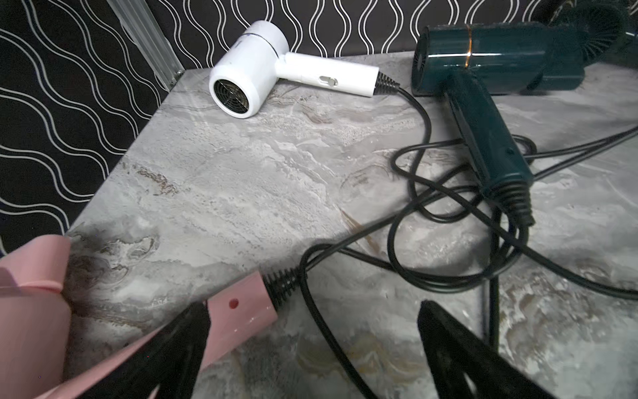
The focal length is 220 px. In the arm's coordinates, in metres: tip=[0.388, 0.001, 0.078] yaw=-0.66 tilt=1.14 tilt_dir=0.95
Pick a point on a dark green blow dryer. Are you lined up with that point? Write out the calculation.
Dark green blow dryer: at (473, 61)
Where the gripper would land, going straight down: (323, 336)
Error right in the picture ≈ 0.159 m
Error up in the picture ≈ 0.214 m
Picture right, in the arm's axes = (cos(yaw), sin(yaw)) = (cos(-0.66), sin(-0.66)) = (0.790, -0.613)
Picture up, in the arm's axes = (-sin(yaw), cos(yaw)) = (0.613, 0.790)
Move = error right × picture right + error up × picture up = 0.159 × (0.790, -0.613) + 0.214 × (0.613, 0.790) = (0.257, 0.072) m
New position = tip + move = (0.388, 0.001) + (0.257, 0.072) = (0.645, 0.073) m
Distance to move = √(0.257² + 0.072²) = 0.267 m
Lined up (within 0.02 m)? 0.267 ≥ 0.02, so no
